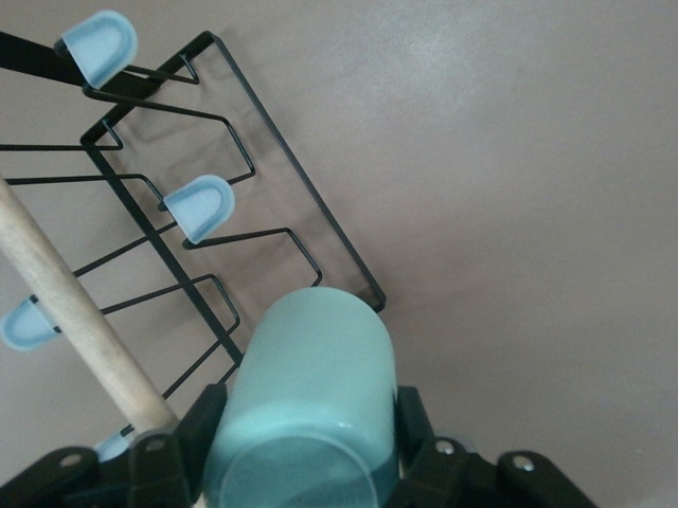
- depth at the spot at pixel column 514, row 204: 28.0cm.
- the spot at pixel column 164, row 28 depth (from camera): 28.9cm.
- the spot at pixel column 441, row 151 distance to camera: 28.0cm.
